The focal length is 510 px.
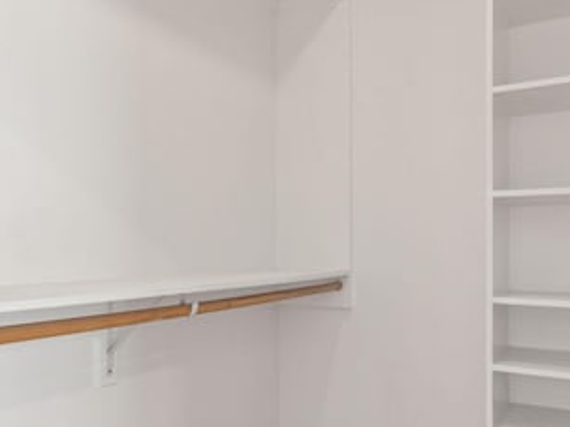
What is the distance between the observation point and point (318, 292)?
1.85m

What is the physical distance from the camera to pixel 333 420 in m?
1.98

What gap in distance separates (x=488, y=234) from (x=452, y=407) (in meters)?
0.66

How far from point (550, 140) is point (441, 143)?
13.2 inches

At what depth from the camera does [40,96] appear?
1.17m

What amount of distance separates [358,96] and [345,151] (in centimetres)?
21

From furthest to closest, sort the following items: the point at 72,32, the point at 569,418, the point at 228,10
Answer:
1. the point at 228,10
2. the point at 569,418
3. the point at 72,32

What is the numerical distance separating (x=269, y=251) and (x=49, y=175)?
1.05 m

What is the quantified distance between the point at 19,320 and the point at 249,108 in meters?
1.19

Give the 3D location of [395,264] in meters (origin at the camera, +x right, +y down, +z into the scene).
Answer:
(0.41, 0.19, 1.91)

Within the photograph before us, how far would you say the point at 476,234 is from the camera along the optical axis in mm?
1754

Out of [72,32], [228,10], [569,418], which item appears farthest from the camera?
[228,10]

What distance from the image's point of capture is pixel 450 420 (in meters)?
1.75

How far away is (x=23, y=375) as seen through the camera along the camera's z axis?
1104 mm

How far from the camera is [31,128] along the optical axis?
1.14m

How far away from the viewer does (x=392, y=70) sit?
6.42 feet

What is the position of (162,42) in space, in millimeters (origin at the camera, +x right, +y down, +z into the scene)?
(-363, -499, 1540)

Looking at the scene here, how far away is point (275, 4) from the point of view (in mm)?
2164

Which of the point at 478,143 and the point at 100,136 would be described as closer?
the point at 100,136

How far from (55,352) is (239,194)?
0.90 metres

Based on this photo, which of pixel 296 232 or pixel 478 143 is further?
pixel 296 232

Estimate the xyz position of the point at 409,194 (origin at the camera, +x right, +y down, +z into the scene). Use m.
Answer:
(0.45, -0.06, 1.90)

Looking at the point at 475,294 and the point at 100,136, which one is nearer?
the point at 100,136
